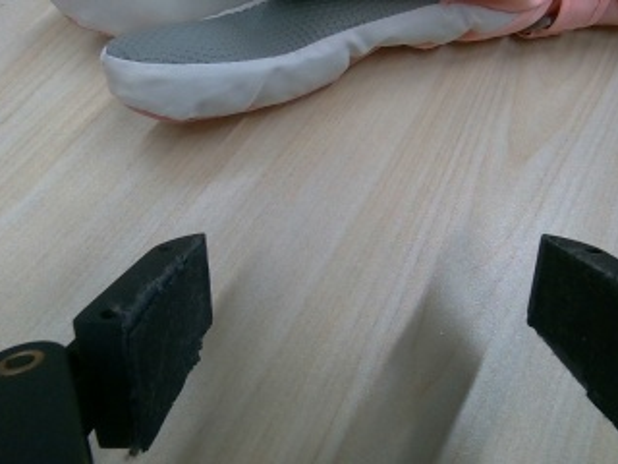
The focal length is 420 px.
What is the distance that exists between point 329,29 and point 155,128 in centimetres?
6.0

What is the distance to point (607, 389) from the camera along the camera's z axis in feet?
0.23

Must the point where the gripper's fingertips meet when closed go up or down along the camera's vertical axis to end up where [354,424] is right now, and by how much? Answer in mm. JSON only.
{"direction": "down", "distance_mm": 41}

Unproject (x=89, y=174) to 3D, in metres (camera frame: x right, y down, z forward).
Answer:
(-0.063, -0.016, 0.124)

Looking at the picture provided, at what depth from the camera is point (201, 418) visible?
0.10m

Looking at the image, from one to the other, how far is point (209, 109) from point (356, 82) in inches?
2.13

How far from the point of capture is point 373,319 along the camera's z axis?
0.377 feet

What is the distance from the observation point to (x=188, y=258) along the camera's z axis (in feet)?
0.27

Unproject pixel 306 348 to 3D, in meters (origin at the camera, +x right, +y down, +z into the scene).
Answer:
(-0.001, 0.031, 0.111)

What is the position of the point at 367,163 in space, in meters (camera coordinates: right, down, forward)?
(0.019, -0.022, 0.132)

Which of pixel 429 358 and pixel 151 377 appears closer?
pixel 151 377

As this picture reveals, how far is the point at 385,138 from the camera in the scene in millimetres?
136

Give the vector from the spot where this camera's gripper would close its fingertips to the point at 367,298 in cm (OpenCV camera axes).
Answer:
(0.0, 1.1, 0.4)

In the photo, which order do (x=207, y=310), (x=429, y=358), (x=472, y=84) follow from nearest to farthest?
1. (x=207, y=310)
2. (x=429, y=358)
3. (x=472, y=84)

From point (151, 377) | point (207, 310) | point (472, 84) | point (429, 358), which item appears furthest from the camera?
point (472, 84)

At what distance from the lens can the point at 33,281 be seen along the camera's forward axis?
112 mm

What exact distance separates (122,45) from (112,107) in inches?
1.17

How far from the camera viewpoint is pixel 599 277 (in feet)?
0.23

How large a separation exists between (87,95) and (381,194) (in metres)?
0.10

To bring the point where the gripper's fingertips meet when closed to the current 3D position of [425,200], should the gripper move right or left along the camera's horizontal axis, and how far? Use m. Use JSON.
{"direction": "right", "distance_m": 0.020}

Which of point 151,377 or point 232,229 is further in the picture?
point 232,229

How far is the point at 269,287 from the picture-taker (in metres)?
0.12

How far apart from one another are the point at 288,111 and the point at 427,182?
0.05 m

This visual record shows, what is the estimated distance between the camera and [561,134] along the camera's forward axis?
0.470 feet

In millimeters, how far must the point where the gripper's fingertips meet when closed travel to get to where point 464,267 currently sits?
32

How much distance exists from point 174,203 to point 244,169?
0.074 ft
